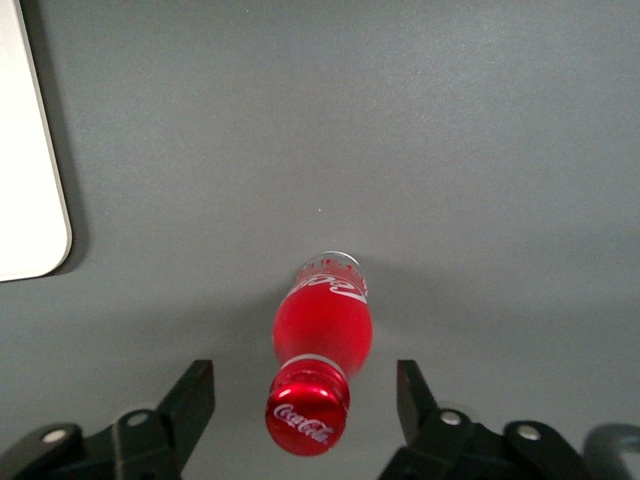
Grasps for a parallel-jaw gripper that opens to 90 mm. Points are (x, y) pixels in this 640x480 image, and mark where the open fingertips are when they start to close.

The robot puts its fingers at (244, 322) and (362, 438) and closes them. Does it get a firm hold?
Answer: Yes

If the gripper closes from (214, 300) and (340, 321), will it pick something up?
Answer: No

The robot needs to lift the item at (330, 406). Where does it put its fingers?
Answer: [[249, 368], [373, 384]]

